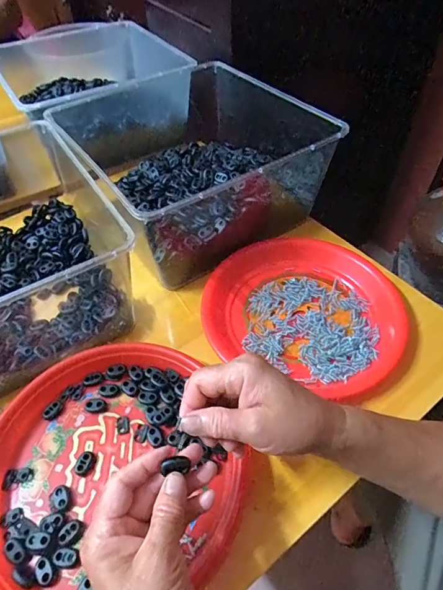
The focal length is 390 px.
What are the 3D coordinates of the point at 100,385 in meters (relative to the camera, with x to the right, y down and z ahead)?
(-0.131, 0.098, 0.416)

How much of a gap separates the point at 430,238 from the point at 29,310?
852mm

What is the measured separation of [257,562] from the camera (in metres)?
0.32

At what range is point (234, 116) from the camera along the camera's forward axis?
677mm

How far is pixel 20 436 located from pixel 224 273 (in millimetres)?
286

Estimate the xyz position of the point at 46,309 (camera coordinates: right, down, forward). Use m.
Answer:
(-0.218, 0.018, 0.481)

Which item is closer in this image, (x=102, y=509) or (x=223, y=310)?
(x=102, y=509)

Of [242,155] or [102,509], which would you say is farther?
[242,155]

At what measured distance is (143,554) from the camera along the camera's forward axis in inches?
9.08

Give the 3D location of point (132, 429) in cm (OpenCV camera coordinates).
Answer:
(-8.9, 13.5, 38.4)

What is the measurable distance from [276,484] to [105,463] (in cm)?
16.1

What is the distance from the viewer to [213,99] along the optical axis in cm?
67.0

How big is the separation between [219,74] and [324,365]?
1.620 feet

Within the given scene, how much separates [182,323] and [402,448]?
0.893ft

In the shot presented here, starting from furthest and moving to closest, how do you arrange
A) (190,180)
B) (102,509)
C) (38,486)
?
(190,180) → (38,486) → (102,509)

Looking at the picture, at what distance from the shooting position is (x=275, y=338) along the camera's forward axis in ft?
1.47

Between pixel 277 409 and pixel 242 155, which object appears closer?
pixel 277 409

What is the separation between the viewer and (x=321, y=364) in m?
0.42

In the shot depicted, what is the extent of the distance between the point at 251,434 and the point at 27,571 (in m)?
0.22

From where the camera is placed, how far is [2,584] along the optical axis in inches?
11.49

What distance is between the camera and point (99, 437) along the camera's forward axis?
382mm

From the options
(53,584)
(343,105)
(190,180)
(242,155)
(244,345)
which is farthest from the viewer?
(343,105)

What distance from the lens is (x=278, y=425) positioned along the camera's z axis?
0.26 meters
